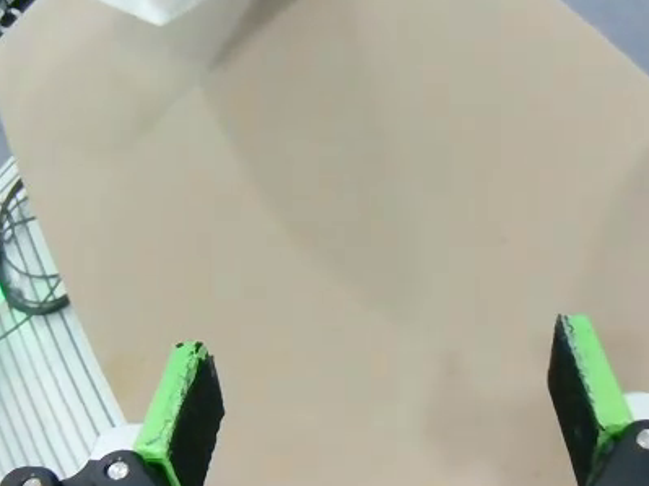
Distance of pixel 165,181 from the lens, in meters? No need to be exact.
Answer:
0.61
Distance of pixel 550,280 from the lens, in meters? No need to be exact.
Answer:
0.46
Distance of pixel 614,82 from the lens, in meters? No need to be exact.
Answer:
0.48
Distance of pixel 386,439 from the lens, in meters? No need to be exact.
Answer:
0.47
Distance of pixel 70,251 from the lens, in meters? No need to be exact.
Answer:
0.63
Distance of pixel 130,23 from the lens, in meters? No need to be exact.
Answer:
0.69
